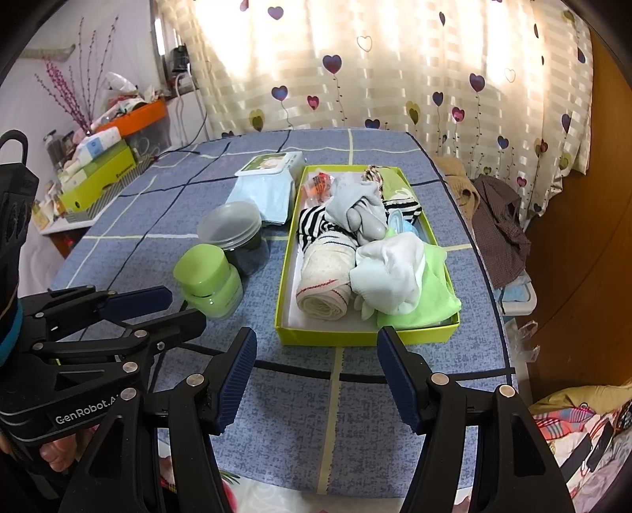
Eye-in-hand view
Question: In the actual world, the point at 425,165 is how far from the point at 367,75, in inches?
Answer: 14.4 in

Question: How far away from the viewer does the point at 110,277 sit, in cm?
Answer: 28.1 cm

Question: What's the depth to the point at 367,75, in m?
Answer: 0.510 m

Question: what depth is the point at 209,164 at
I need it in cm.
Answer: 50.4 cm

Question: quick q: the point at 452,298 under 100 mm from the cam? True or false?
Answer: False

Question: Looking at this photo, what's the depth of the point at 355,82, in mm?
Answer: 543 mm

